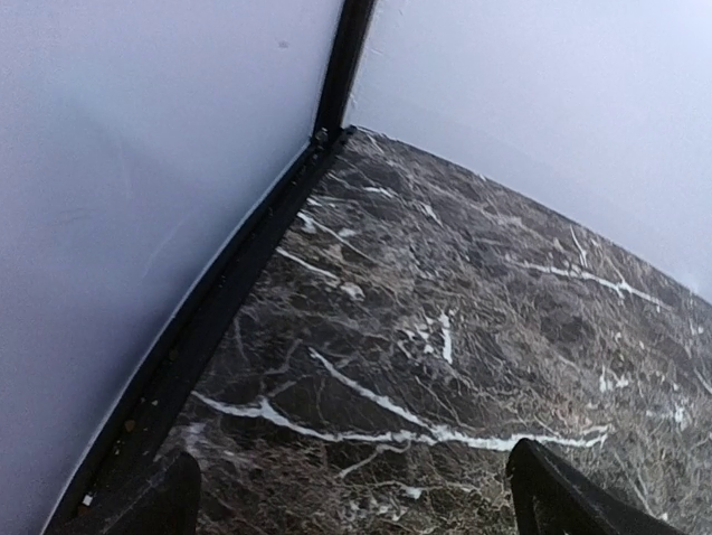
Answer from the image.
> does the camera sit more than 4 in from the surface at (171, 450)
yes
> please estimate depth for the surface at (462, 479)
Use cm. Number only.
18.6
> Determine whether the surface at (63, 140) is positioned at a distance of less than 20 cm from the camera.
yes
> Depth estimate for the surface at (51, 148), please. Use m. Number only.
0.098
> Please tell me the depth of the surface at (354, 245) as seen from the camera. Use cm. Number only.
28.9
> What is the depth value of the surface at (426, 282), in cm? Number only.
28.2
